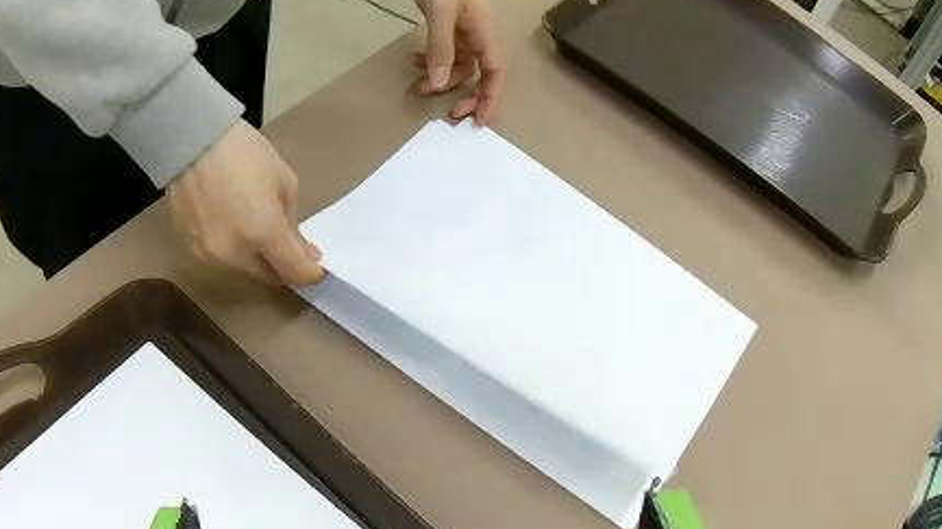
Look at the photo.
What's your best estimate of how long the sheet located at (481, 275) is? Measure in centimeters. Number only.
30.6
